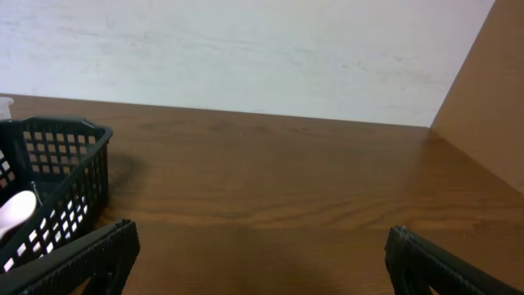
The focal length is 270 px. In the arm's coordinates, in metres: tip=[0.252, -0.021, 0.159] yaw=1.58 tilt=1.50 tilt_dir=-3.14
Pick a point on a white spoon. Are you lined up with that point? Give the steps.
White spoon: pixel (17, 210)
Going straight down, the gripper lands: below the picture
Error right in the picture ≈ -0.254 m
Error up in the picture ≈ 0.149 m
Picture right, in the arm's axes = (cos(yaw), sin(yaw)) = (cos(1.58), sin(1.58)) = (-0.009, 1.000)
Picture up, in the arm's axes = (-sin(yaw), cos(yaw)) = (-1.000, -0.009)
Move = error right · picture right + error up · picture up = -0.254 · (-0.009, 1.000) + 0.149 · (-1.000, -0.009) = (-0.147, -0.255) m
Target = tip + move = (0.252, -0.021) + (-0.147, -0.255) = (0.105, -0.276) m
Distance to move = √((-0.147)² + (-0.255)²) = 0.294 m
Lined up (within 0.02 m)? 0.294 ≥ 0.02, so no
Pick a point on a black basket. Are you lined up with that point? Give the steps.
Black basket: pixel (53, 147)
Going straight down, the gripper lands: below the picture
Error right in the picture ≈ -0.264 m
Error up in the picture ≈ 0.233 m
Picture right, in the arm's axes = (cos(yaw), sin(yaw)) = (cos(1.58), sin(1.58)) = (-0.009, 1.000)
Picture up, in the arm's axes = (-sin(yaw), cos(yaw)) = (-1.000, -0.009)
Move = error right · picture right + error up · picture up = -0.264 · (-0.009, 1.000) + 0.233 · (-1.000, -0.009) = (-0.231, -0.266) m
Target = tip + move = (0.252, -0.021) + (-0.231, -0.266) = (0.021, -0.287) m
Distance to move = √((-0.231)² + (-0.266)²) = 0.352 m
Lined up (within 0.02 m)? 0.352 ≥ 0.02, so no
